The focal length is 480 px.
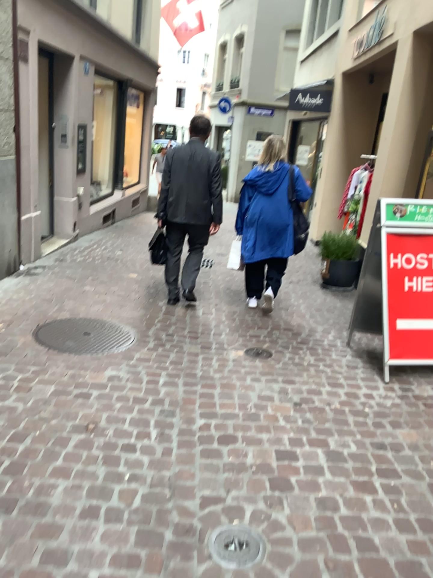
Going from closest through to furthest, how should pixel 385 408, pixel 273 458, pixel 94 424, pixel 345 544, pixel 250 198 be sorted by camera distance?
pixel 345 544 → pixel 273 458 → pixel 94 424 → pixel 385 408 → pixel 250 198

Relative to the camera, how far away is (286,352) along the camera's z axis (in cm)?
348

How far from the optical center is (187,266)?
434 centimetres

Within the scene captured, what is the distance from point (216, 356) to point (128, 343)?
634mm

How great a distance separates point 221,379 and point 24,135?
331 cm

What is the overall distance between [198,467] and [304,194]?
2.78 m

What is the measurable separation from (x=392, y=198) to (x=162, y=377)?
77.8 inches

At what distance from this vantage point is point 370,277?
3.56 metres

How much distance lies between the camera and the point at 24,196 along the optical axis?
4.75 m

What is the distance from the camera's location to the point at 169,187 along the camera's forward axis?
161 inches

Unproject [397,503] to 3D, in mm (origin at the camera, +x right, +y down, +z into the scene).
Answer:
(734, 893, 1930)

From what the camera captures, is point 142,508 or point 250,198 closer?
point 142,508

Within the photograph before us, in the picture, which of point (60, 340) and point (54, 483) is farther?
point (60, 340)

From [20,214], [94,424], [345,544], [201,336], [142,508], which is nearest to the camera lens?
[345,544]

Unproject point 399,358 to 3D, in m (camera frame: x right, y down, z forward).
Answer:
(1.21, 0.50, 3.14)

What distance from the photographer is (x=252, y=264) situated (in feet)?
14.2

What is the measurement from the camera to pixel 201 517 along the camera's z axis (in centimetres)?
181

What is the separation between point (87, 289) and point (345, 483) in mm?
3118

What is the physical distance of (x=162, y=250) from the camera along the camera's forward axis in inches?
167

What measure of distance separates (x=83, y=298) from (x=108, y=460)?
2.35 m

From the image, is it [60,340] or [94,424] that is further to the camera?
[60,340]

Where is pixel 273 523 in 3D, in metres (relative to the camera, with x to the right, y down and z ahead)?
(0.22, 0.91, 1.79)

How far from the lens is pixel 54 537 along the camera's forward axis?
1.64 m
